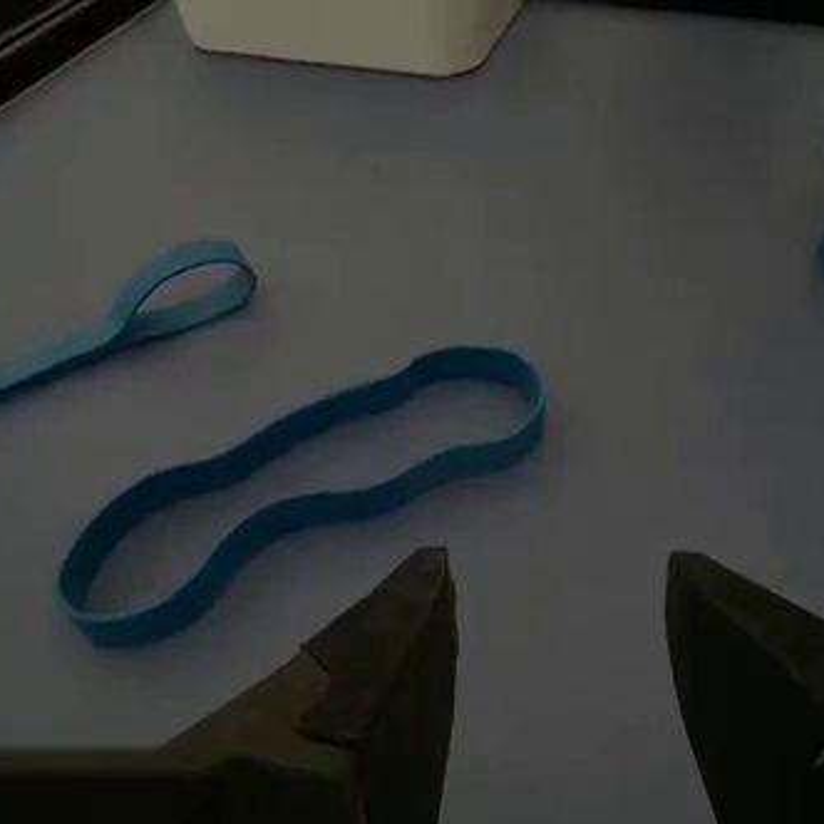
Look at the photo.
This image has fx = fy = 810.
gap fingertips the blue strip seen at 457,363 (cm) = 17.6
